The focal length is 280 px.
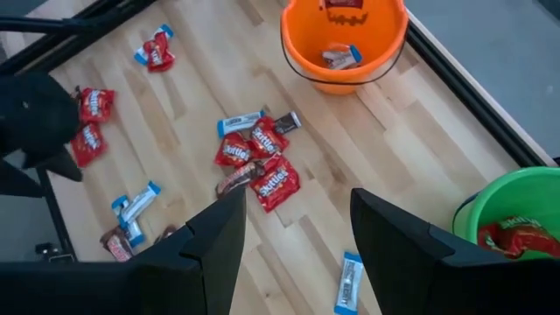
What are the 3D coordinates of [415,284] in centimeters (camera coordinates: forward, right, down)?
(6.6, 3.2, 3.0)

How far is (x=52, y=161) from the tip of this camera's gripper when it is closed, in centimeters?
29.2

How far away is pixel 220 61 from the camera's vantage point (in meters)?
0.566

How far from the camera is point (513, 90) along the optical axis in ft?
4.115

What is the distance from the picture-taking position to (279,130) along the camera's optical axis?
0.501 metres

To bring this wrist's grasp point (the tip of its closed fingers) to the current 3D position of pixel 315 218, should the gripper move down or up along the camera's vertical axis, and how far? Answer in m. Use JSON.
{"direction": "down", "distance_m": 0.084}

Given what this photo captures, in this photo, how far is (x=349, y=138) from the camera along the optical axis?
488mm

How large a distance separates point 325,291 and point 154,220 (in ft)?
1.059

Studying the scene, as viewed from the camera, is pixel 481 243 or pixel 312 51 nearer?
pixel 481 243

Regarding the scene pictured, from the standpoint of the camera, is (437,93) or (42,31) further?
(42,31)

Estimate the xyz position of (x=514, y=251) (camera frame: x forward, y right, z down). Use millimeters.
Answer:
(356, 299, 121)

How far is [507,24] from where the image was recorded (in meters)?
1.331

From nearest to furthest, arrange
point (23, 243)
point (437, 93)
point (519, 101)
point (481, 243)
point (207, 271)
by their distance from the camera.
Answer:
point (207, 271), point (481, 243), point (437, 93), point (23, 243), point (519, 101)

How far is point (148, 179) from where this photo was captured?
0.535m

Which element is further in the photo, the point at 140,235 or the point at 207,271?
the point at 140,235

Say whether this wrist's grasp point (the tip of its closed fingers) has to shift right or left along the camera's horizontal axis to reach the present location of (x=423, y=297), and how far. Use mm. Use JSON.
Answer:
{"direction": "right", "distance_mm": 22}

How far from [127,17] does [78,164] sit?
336mm

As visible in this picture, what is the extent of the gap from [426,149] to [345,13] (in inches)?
10.28

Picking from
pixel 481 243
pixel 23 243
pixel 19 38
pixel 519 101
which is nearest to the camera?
pixel 481 243

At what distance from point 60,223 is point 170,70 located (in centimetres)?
36.8

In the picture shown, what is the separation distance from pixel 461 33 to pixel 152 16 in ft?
4.592

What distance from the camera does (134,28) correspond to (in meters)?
0.624

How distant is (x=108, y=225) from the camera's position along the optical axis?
528 millimetres

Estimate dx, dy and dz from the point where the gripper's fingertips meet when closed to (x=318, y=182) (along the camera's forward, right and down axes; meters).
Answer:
(0.372, 0.057, 0.026)

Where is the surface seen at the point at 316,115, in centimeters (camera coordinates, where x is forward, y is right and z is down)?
(50.8, 6.7, -7.3)

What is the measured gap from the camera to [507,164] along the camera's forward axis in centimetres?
43.6
